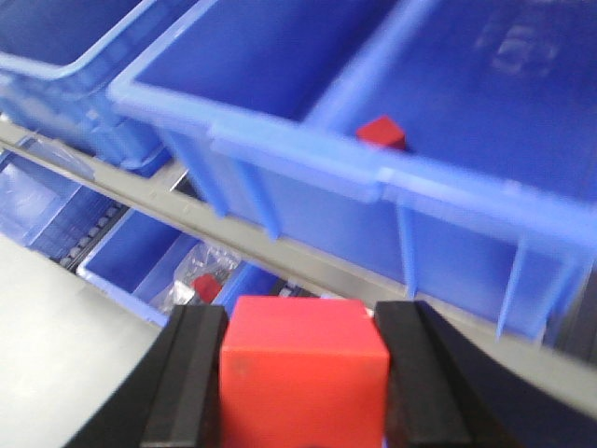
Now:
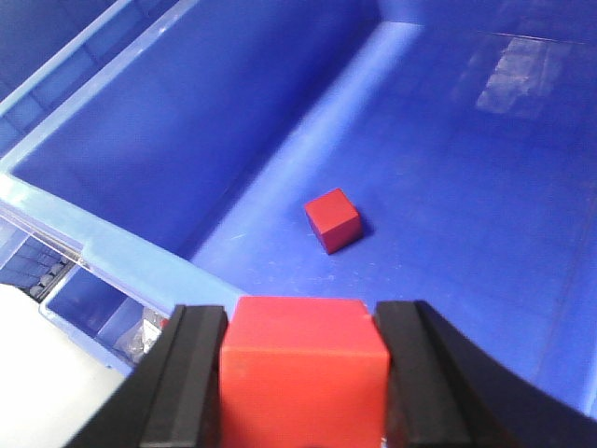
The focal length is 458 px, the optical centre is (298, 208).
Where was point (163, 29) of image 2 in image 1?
out of view
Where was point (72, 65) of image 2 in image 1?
[151, 11]
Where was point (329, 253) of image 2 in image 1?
hidden
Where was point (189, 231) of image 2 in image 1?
hidden
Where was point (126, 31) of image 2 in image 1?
out of view
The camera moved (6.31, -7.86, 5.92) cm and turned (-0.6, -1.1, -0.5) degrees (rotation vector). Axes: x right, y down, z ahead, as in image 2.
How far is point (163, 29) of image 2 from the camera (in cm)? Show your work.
In image 1: out of view, so can't triangulate
Depth by eye ≈ 36.4 cm
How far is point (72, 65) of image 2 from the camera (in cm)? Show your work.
In image 1: (151, 11)
Lens distortion: small
With the camera's turn undone = (151, 11) rotated by (0.6, 1.1, 0.5) degrees = (162, 5)
Disparity in x = 162 − 72 = 90 px
Pixels from centre = 162 − 298 = -136 px
Depth = (focal length × move right − pixels from centre × move ahead) / disparity = (458 × 6.31 − (-136) × 5.92) / 90 = (2889.98 − (-805.12)) / 90 = 3695.1 / 90 = 41.1 cm
